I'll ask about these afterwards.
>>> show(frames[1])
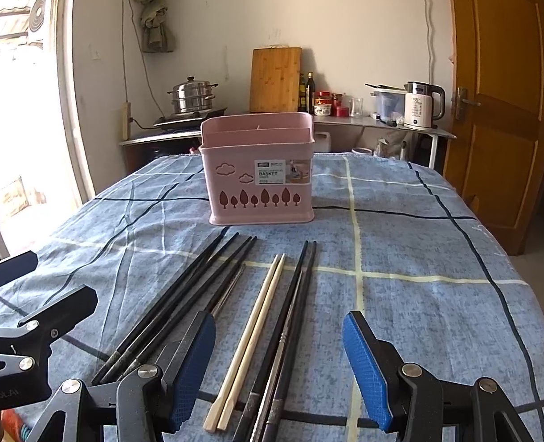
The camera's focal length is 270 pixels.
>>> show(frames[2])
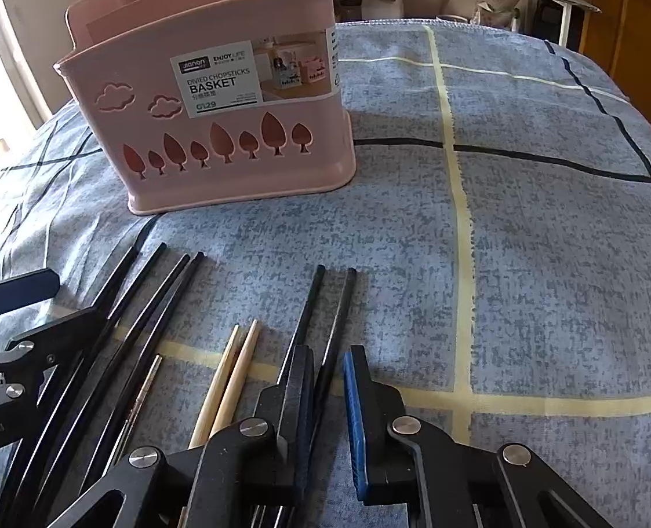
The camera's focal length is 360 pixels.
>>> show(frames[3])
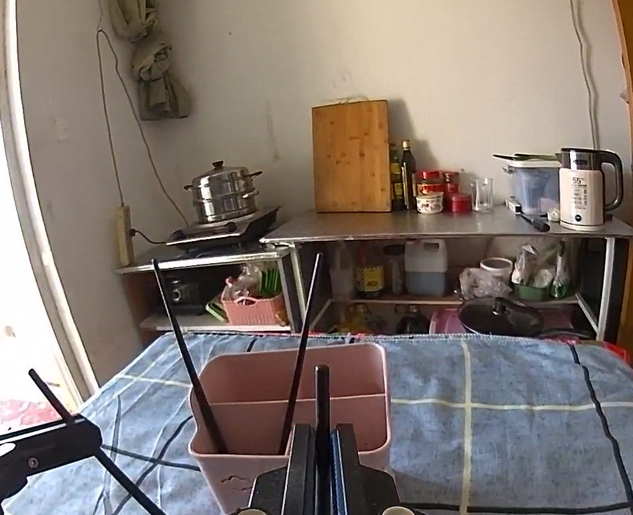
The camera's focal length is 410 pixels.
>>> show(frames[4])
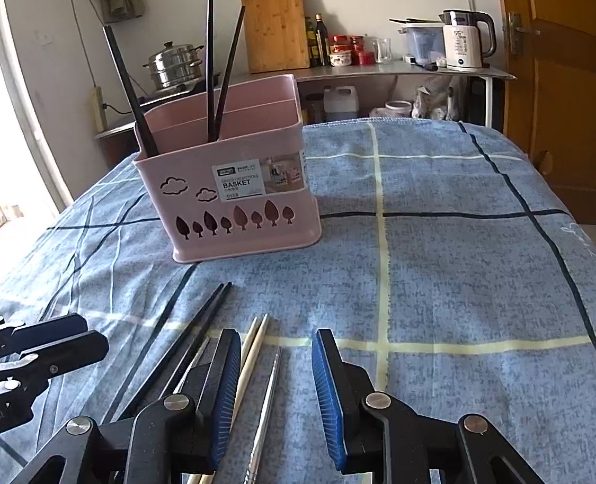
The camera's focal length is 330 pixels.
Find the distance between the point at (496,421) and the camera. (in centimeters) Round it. The camera is 13 cm from the point at (496,421).
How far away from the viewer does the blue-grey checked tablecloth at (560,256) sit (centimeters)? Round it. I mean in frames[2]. It's 14 cm away.
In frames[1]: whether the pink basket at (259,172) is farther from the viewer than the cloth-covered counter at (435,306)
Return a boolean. True
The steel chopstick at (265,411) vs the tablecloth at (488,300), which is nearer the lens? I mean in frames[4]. The steel chopstick is the nearer one.
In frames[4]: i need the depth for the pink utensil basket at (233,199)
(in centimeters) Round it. 27 cm from the camera.
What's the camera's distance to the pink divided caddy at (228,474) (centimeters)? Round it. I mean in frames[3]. Maybe 26 cm.
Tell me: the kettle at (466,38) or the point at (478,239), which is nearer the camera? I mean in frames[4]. The point at (478,239) is in front.
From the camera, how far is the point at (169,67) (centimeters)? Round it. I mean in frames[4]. Looks like 123 cm.
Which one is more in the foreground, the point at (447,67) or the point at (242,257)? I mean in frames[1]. the point at (242,257)
